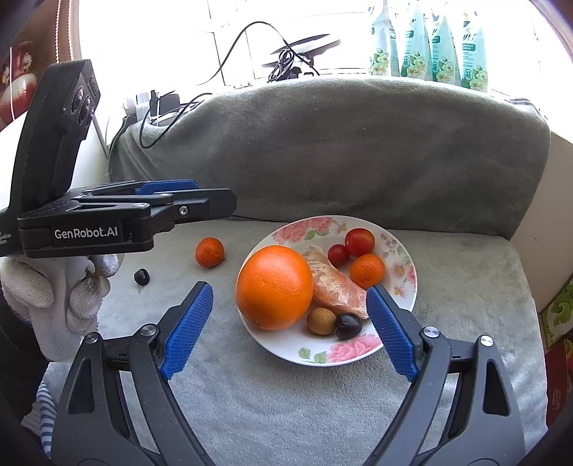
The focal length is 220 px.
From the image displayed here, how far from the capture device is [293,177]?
10.98 inches

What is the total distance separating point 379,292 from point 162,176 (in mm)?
392

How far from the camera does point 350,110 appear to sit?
0.20 m

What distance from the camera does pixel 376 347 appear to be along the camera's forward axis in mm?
140

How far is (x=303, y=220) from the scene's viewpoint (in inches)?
10.77

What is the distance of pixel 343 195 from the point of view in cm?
27.7

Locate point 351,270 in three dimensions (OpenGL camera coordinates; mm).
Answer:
(63, -44, -210)

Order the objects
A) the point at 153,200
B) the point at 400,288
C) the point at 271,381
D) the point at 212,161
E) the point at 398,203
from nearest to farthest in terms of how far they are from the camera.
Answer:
the point at 153,200 → the point at 271,381 → the point at 400,288 → the point at 398,203 → the point at 212,161

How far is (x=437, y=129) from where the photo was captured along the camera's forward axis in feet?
0.58

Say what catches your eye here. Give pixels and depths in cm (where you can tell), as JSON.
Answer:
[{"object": "big orange", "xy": [275, 288], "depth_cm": 15.5}, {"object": "flowered plate", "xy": [344, 353], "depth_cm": 14.7}, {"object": "small mandarin", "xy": [210, 252], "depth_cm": 26.6}, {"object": "brown round fruit", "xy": [321, 321], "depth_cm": 17.7}, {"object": "green printed box", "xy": [559, 308]}, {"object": "grey fleece blanket", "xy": [322, 405], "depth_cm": 13.3}]

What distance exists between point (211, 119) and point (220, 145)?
0.04 m

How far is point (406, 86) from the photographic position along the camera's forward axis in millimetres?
167

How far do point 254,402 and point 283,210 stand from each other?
24.8cm

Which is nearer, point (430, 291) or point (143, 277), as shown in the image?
point (430, 291)

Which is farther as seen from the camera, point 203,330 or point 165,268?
point 165,268

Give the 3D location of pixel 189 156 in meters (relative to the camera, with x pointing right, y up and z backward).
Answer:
(-0.142, 0.101, -0.286)

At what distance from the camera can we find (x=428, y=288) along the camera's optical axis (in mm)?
197

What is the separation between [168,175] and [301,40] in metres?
0.55
